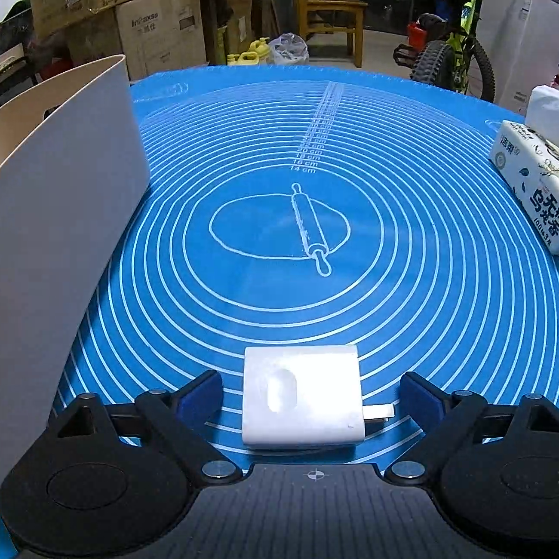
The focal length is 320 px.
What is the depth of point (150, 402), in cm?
8.3
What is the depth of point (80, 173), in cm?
13.3
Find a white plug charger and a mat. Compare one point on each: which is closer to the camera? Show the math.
White plug charger: at (304, 403), depth: about 11.5 cm
Mat: at (446, 301), depth: about 18.7 cm
Depths: 11.5 < 18.7
Answer: white plug charger
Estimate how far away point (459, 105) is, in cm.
34.7
